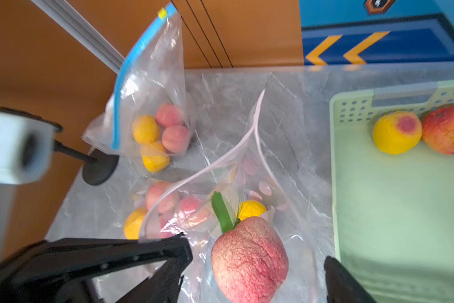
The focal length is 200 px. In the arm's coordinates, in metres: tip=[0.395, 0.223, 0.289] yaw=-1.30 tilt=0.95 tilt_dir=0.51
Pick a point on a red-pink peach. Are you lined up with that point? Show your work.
Red-pink peach: at (250, 265)
Spot straight below the gripper: (281, 265)
Error right in the picture ≈ -0.022 m
Error up in the picture ≈ 0.000 m
Picture right, in the arm's axes = (cos(yaw), sin(yaw)) = (cos(-1.30), sin(-1.30)) = (0.267, -0.964)
Picture up, in the arm's axes = (-sin(yaw), cos(yaw)) = (0.964, 0.267)
Move = error right × picture right + error up × picture up = -0.022 × (0.267, -0.964) + 0.000 × (0.964, 0.267) = (-0.006, 0.021) m
New position = tip + move = (0.395, 0.223) + (-0.006, 0.021) = (0.389, 0.244) m
Distance to move = √((-0.006)² + 0.021²) = 0.022 m
Lined up (within 0.02 m)? 0.022 ≥ 0.02, so no
